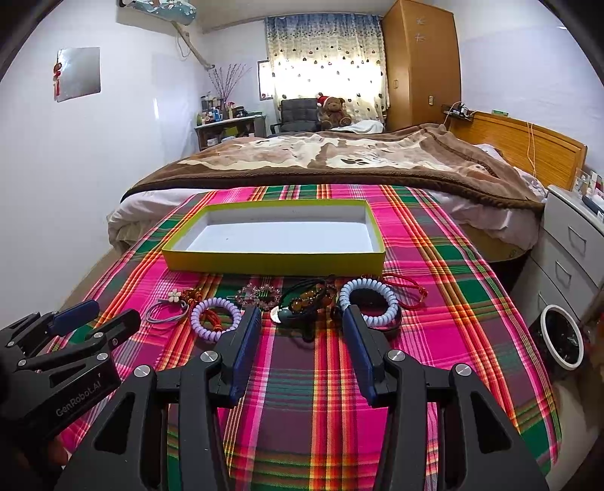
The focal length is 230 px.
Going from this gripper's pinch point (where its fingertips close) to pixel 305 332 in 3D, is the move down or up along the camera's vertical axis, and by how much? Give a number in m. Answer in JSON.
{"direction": "down", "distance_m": 0.035}

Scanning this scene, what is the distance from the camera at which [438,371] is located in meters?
0.069

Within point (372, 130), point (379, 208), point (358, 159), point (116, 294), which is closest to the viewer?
point (116, 294)

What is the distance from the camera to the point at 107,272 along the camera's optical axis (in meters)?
0.290

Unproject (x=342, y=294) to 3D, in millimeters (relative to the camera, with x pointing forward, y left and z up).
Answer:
(202, -37, -36)

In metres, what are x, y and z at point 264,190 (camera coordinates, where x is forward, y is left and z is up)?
(0.518, 0.082, 0.146)

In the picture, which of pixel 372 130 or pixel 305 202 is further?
pixel 372 130

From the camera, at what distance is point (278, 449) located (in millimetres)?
115

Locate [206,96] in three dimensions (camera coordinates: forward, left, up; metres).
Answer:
(2.199, 1.147, 1.915)

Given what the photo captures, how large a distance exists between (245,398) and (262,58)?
10.238 ft

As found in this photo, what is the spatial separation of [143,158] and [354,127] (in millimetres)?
2098

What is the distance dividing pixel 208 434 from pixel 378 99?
2941 millimetres

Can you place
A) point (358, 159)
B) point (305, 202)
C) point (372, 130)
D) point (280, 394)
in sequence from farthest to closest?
point (372, 130)
point (358, 159)
point (305, 202)
point (280, 394)

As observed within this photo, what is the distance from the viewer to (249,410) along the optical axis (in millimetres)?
141

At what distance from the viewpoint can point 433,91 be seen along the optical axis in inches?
56.94

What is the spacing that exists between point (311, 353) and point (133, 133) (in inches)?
78.61

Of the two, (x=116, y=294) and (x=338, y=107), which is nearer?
(x=116, y=294)

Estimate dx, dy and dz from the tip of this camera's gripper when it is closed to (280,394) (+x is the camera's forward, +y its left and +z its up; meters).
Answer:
(0.024, 0.016, -0.071)

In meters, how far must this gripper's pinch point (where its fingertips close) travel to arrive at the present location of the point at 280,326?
0.090

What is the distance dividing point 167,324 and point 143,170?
1.869m

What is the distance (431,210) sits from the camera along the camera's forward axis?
0.391m

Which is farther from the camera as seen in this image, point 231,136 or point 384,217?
point 231,136

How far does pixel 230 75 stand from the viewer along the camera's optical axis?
2.149 meters

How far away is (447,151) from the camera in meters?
1.127

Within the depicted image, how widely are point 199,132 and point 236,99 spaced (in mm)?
629

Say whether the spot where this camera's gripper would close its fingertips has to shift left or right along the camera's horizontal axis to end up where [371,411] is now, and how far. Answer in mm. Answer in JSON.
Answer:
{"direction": "right", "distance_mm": 50}

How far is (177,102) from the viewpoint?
68.74 inches
